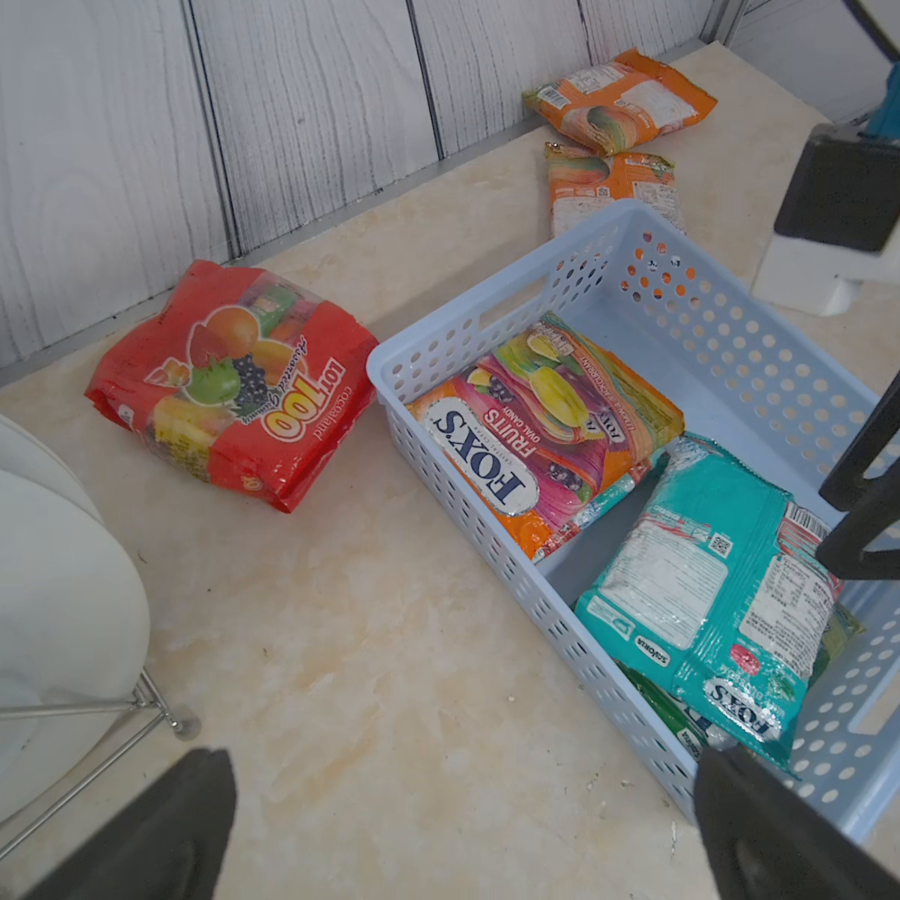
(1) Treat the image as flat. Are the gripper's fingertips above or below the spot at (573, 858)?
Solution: Above
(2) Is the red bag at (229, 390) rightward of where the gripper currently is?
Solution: No
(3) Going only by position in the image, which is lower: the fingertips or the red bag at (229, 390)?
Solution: The fingertips
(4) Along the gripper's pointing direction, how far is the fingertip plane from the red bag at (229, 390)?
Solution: 25.6 centimetres
